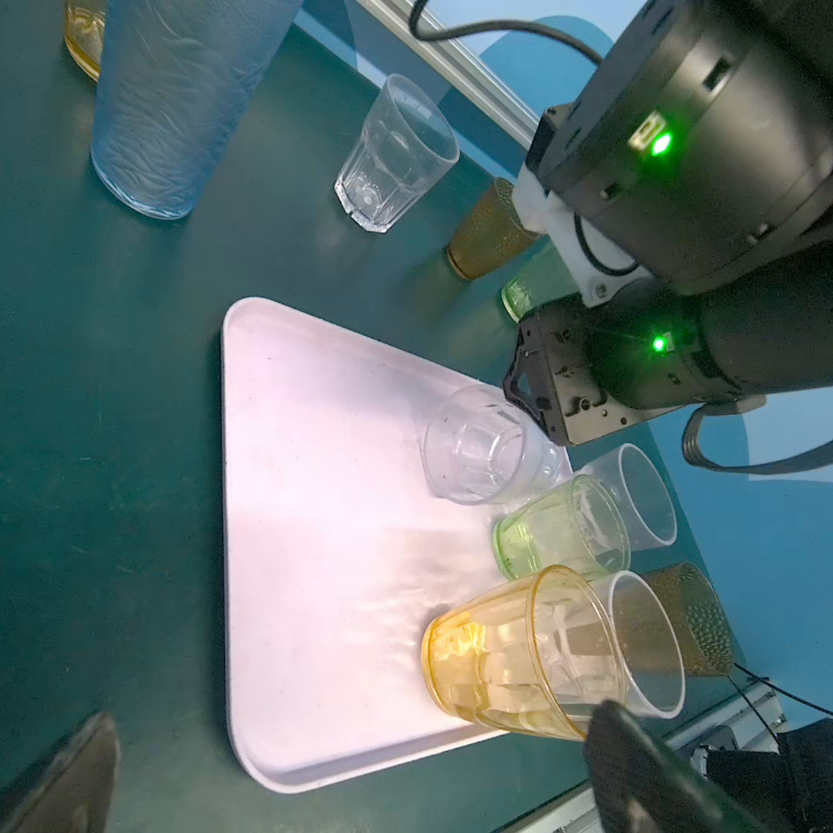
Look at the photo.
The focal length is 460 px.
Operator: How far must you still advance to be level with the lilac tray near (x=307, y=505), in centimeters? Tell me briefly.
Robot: 17.7 centimeters in the pointing direction.
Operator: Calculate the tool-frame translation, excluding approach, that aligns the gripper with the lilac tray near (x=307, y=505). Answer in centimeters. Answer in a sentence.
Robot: Go 2.4 centimeters to the left and 6.4 centimeters down.
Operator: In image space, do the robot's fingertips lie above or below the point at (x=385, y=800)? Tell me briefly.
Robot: The robot's fingertips appear above the point at (x=385, y=800) in the frame.
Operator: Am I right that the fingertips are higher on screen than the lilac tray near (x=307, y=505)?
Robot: No.
